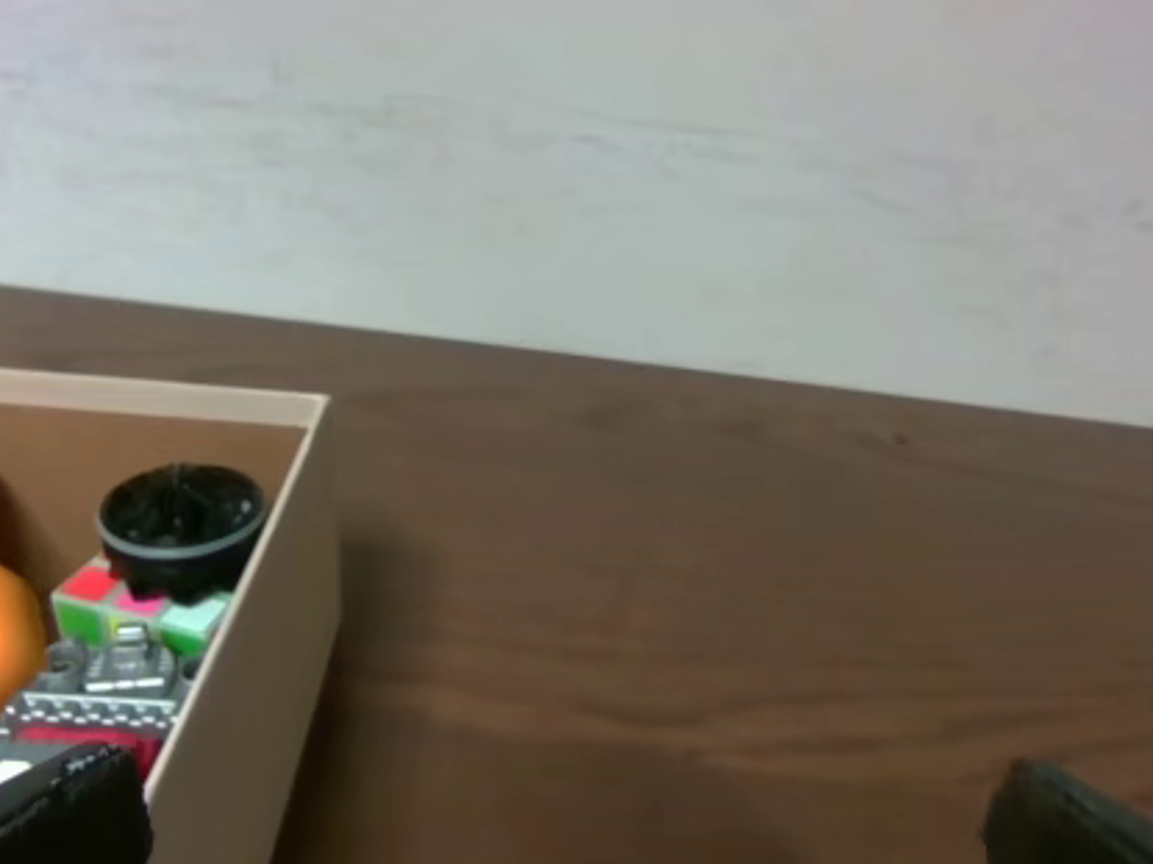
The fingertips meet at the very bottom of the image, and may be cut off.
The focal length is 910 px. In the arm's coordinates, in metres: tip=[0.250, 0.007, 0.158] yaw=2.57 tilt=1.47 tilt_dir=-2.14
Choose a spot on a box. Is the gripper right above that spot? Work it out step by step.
Box: pixel (59, 432)
Spot straight below the gripper: below the image
Error right in the image ≈ -0.172 m
Error up in the image ≈ 0.213 m
Image right, in the arm's axes = (cos(yaw), sin(yaw)) = (cos(2.57), sin(2.57)) = (-0.841, 0.541)
Image up, in the arm's axes = (-sin(yaw), cos(yaw)) = (-0.541, -0.841)
Move = error right · image right + error up · image up = -0.172 · (-0.841, 0.541) + 0.213 · (-0.541, -0.841) = (0.029, -0.272) m
Target = tip + move = (0.250, 0.007) + (0.029, -0.272) = (0.279, -0.265) m
Distance to move = √(0.029² + (-0.272)²) = 0.274 m
Lined up (within 0.02 m)? 0.274 ≥ 0.02, so no
